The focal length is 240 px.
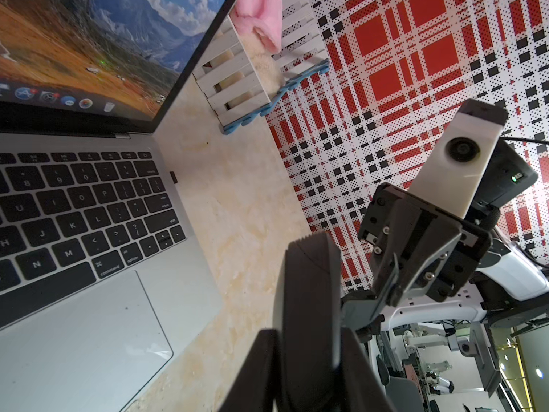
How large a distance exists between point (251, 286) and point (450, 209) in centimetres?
30.0

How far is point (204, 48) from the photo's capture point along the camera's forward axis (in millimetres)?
259

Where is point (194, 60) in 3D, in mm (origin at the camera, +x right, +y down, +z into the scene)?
(-79, -139, 261)

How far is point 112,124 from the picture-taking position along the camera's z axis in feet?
0.84

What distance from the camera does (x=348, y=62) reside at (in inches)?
24.98

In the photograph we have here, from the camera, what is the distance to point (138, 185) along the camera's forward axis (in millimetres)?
267

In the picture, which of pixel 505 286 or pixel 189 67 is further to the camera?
pixel 505 286

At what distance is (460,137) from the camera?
0.16m

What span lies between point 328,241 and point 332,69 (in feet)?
2.26

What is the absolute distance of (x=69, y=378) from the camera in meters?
0.18

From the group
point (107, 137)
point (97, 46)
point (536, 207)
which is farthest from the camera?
point (536, 207)

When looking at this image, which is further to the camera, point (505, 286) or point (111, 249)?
point (505, 286)

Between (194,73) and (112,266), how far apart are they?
0.33 m

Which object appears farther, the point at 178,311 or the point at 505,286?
the point at 505,286

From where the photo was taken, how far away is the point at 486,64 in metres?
0.54

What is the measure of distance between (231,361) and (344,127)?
0.60 meters

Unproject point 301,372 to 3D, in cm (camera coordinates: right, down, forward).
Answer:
(0.8, 4.1, 6.5)

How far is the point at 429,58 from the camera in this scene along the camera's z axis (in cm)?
57.2

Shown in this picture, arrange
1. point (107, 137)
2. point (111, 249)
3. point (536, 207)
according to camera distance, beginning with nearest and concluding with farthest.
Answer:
point (111, 249), point (107, 137), point (536, 207)

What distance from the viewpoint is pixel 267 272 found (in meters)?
0.45

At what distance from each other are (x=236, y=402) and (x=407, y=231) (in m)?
0.16

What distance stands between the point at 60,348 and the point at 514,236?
942 mm

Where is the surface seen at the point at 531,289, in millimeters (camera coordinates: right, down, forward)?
(414, 126, 347)
